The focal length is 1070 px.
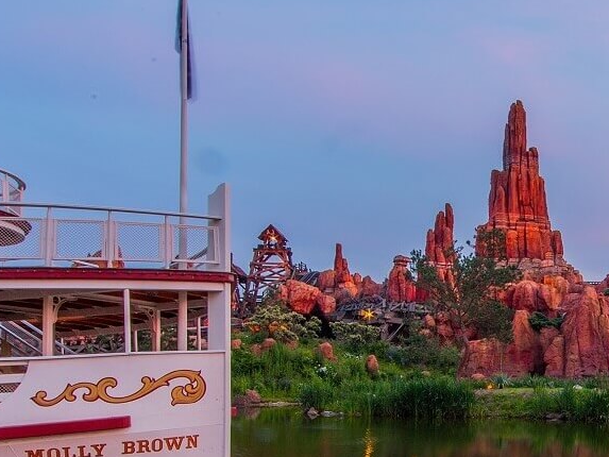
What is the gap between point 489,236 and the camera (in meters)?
55.2

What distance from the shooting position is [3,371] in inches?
672

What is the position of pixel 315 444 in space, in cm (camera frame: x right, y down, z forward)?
(22, 443, 2210)

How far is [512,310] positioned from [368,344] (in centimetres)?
796

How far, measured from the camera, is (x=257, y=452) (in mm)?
20467

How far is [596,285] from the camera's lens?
62563mm

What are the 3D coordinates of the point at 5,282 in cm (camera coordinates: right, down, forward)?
(-373, 67, 1346)

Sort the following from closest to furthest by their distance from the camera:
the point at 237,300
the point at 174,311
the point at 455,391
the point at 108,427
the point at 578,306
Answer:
the point at 108,427
the point at 174,311
the point at 455,391
the point at 578,306
the point at 237,300

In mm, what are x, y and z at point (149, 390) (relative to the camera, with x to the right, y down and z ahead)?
(-1958, 2045, 13638)

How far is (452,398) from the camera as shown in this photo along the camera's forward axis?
29.2m

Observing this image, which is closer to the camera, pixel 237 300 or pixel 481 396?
pixel 481 396

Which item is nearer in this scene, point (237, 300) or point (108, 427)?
point (108, 427)

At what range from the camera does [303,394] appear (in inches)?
1308

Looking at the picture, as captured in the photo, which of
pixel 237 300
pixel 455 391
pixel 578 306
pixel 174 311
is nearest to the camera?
pixel 174 311

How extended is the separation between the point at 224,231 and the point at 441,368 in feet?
111

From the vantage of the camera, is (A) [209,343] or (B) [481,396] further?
(B) [481,396]

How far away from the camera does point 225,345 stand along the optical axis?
14.2m

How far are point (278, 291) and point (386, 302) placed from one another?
569 centimetres

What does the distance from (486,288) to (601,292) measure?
8328 mm

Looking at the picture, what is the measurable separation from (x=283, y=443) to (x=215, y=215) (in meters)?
9.03

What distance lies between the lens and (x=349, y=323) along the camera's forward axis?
52.9m

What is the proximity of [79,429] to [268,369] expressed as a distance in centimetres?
2878

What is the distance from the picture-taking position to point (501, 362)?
48.0 m
